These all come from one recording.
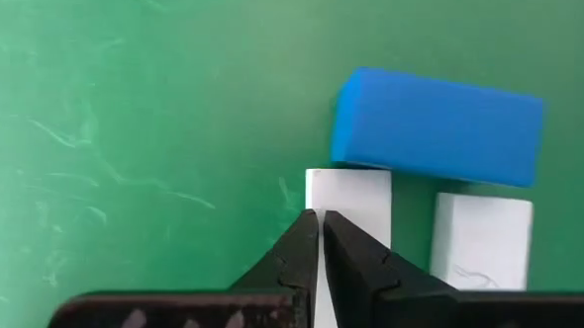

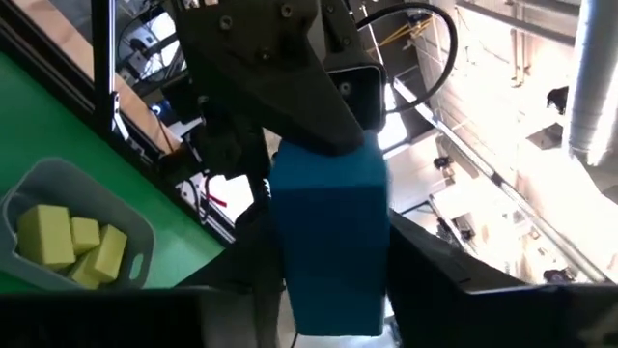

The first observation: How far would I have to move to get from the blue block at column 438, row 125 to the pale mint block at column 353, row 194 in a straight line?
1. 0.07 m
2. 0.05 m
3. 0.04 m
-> 3.
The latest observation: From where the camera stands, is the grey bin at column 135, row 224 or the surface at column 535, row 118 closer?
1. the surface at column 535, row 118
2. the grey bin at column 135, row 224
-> 2.
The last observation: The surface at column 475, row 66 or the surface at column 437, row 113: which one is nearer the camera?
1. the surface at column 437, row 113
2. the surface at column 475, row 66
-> 2.
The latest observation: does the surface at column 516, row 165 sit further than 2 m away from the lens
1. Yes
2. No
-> 1.
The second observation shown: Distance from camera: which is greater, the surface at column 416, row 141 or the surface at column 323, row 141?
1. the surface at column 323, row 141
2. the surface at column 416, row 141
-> 2.
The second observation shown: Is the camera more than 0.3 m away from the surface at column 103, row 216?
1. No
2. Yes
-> 2.
